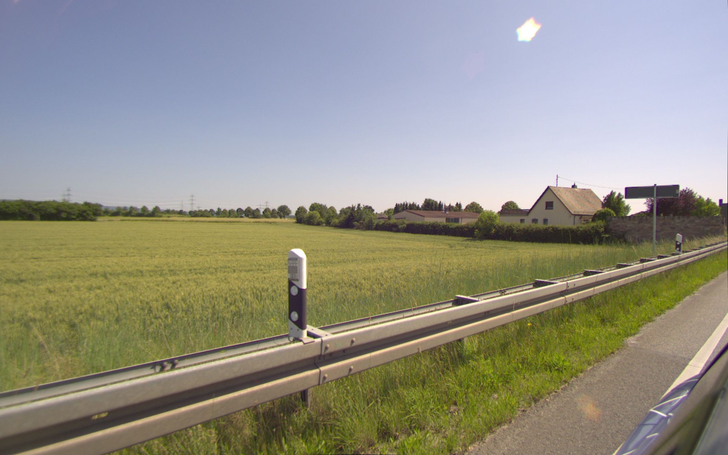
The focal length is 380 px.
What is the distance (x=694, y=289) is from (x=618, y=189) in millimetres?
63207

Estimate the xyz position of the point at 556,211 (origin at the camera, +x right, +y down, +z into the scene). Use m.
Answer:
(31.20, -1.76, 59.69)

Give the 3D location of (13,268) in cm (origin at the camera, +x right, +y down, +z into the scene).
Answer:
(-1371, 172, 1493)

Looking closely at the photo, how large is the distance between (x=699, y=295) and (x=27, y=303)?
1436 centimetres

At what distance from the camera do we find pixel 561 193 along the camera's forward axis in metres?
59.0

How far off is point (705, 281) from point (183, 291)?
536 inches

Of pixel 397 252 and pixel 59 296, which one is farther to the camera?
pixel 397 252

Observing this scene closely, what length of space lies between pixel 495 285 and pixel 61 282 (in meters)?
13.1

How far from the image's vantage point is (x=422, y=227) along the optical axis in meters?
65.9

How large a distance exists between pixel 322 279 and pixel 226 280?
9.94 ft

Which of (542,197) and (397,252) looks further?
(542,197)

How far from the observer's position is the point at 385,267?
15.8m

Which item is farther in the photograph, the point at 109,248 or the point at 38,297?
the point at 109,248

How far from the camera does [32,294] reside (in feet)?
32.0

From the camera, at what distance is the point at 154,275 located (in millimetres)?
13588

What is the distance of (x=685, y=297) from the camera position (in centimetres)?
795

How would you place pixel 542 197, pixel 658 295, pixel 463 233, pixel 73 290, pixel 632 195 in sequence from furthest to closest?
pixel 542 197 → pixel 463 233 → pixel 632 195 → pixel 73 290 → pixel 658 295

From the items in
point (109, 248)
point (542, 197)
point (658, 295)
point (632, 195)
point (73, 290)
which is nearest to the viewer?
point (658, 295)

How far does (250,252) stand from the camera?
25026 mm

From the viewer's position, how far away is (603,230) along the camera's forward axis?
37.5 m

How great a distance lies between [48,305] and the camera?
788 centimetres

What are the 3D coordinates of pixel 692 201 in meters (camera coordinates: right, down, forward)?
(45.48, -2.79, 51.33)

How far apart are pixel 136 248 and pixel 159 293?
734 inches
